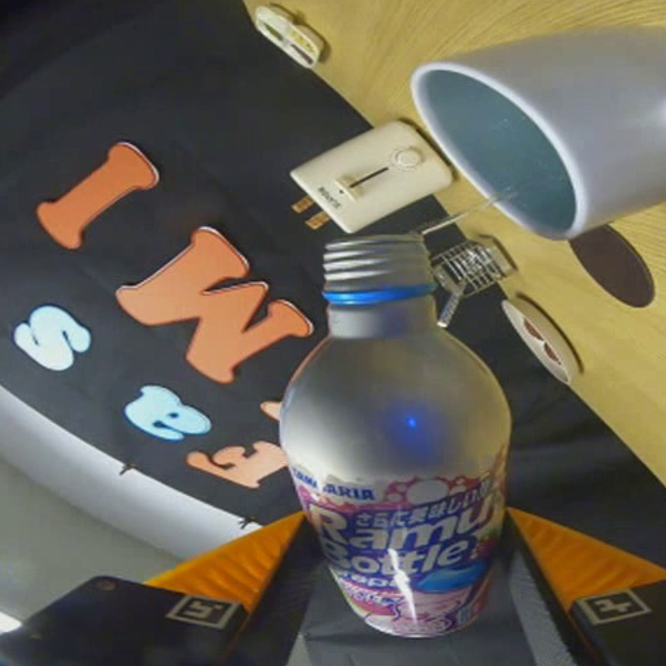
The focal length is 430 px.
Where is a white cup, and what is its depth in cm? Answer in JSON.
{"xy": [581, 127], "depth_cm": 7.4}
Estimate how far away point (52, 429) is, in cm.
129.9
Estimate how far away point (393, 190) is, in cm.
46.1
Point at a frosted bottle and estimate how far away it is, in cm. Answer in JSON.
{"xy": [395, 428], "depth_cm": 9.9}
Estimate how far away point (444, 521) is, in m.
0.107
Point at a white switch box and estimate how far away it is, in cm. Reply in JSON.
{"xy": [369, 177], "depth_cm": 44.3}
